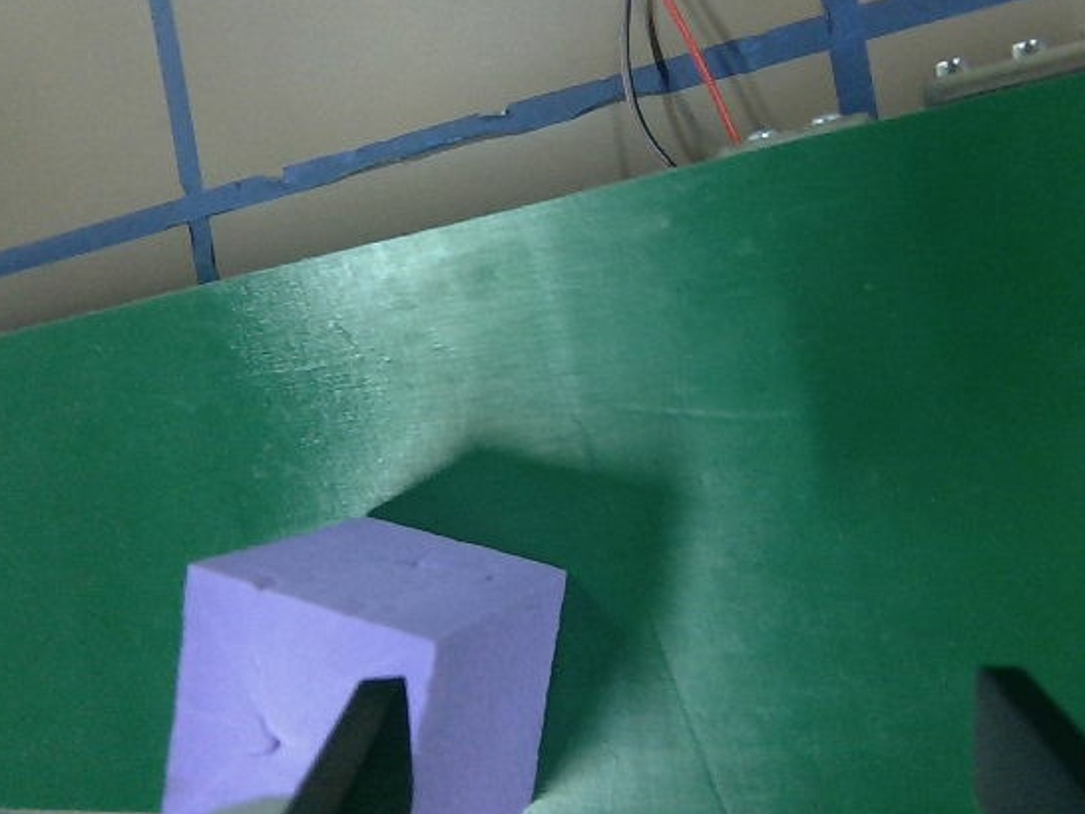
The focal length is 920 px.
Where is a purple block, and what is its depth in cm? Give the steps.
Position in the image: (297, 617)
Opposite edges: (179, 667), (541, 706)
Apparent span = sqrt((541 - 179)**2 + (706 - 667)**2) = 364 px
True span ~ 8.0 cm
Distance from the camera = focal length * true span / apparent span = 920 * 8.0 / 364 = 20.2 cm
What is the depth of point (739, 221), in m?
0.201
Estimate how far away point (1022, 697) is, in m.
0.133
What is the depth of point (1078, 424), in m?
0.180
